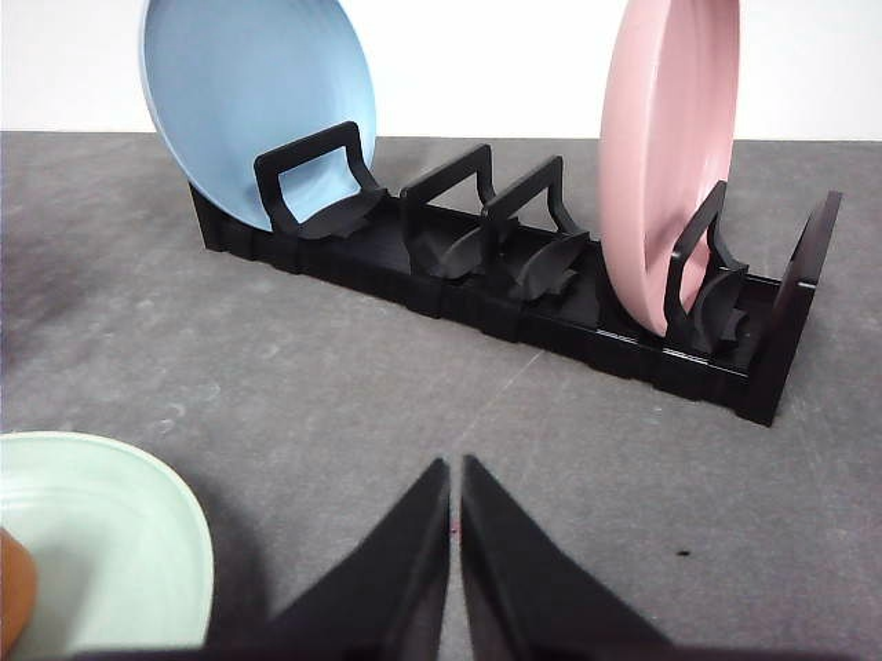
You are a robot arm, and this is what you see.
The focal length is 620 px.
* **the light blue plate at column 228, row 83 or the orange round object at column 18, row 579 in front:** the orange round object
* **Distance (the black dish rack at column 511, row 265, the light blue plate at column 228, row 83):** 23.5 centimetres
